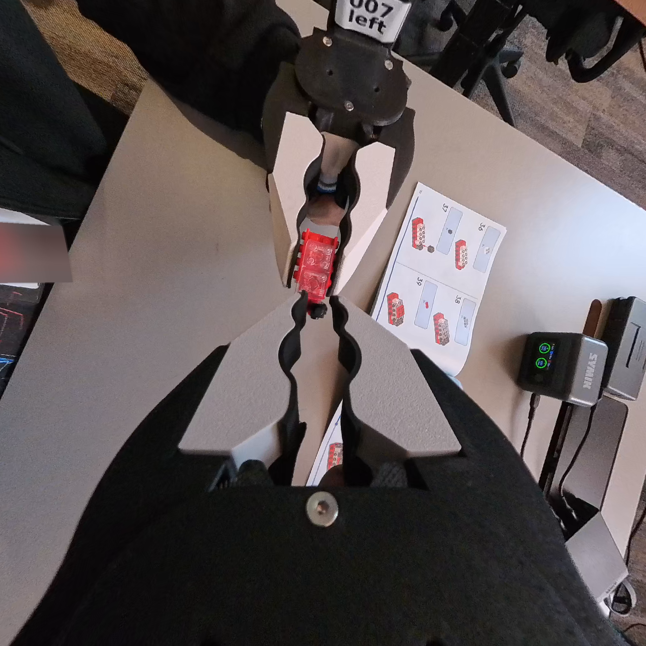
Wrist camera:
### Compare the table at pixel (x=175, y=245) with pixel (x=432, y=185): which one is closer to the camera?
table at pixel (x=175, y=245)

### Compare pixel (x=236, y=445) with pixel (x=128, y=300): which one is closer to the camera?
pixel (x=236, y=445)

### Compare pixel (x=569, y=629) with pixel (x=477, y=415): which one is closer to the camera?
pixel (x=569, y=629)

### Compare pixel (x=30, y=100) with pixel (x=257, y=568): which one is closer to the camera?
pixel (x=257, y=568)

